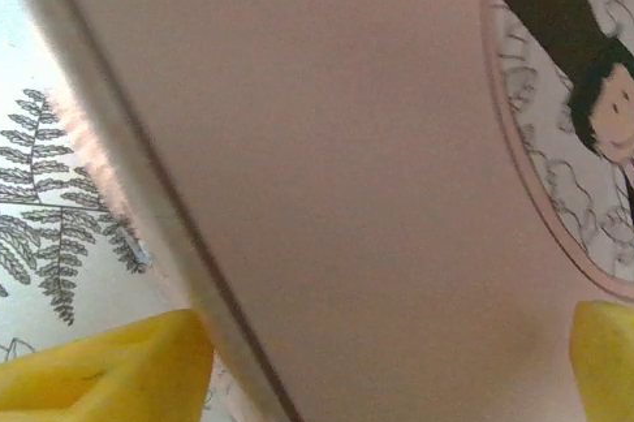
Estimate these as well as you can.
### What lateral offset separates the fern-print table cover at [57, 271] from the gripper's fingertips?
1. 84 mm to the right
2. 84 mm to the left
2. 84 mm to the left

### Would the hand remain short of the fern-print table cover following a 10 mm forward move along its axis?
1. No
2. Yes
2. Yes

